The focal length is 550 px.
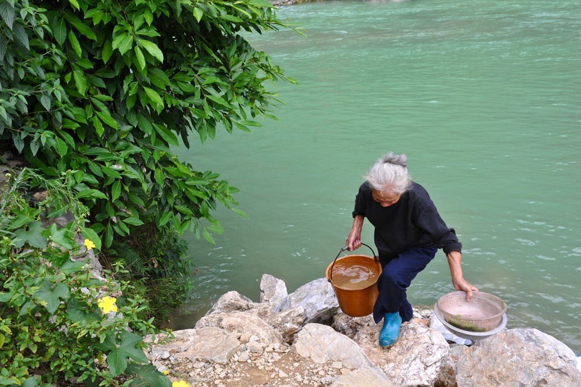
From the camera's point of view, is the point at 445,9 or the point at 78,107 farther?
the point at 445,9

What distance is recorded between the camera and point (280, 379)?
3.15m

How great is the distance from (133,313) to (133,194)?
149 cm

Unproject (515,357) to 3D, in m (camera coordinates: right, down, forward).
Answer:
(1.58, 1.15, 3.94)

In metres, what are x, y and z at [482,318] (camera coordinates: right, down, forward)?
(1.27, 0.82, 3.68)

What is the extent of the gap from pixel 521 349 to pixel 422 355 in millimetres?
761

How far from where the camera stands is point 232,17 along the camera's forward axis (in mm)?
3460

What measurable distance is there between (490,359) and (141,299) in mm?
2687

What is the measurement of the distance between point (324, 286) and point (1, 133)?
8.83 ft

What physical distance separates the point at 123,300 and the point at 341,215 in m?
3.99

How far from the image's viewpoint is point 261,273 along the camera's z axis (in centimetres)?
617

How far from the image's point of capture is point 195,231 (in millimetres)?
3730

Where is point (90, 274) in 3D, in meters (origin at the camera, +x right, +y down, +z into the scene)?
(-1.17, 0.47, 3.22)

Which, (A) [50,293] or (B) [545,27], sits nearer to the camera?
(A) [50,293]

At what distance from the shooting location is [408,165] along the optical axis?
8.16 metres

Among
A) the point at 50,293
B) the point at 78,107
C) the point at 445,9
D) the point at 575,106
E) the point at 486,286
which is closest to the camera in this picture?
the point at 50,293

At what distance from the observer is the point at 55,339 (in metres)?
2.41

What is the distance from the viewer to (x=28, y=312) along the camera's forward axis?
7.65 ft

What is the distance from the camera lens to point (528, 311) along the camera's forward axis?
17.1 feet

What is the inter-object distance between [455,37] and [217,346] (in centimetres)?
1571

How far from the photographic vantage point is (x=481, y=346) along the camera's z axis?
4136 mm

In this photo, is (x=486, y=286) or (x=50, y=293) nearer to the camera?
(x=50, y=293)

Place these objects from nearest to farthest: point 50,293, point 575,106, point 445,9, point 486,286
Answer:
point 50,293, point 486,286, point 575,106, point 445,9
